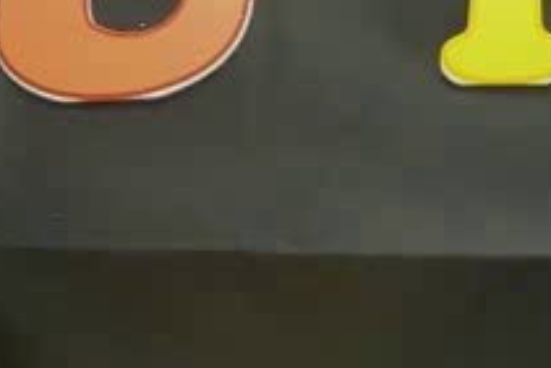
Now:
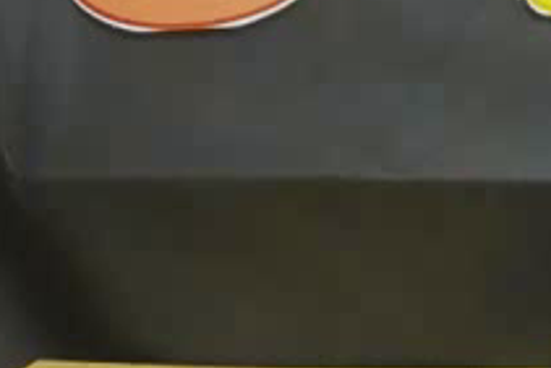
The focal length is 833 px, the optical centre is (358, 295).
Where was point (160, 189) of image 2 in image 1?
[82, 257]
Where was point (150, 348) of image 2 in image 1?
out of view
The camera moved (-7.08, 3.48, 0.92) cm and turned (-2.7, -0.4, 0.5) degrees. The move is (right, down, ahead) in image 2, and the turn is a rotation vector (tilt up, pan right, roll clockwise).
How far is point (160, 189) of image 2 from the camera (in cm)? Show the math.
In image 1: (82, 257)
Lens distortion: too large to triangulate
Estimated depth ≈ 71.1 cm
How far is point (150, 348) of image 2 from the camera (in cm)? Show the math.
In image 1: out of view, so can't triangulate
Estimated depth ≈ 73.8 cm
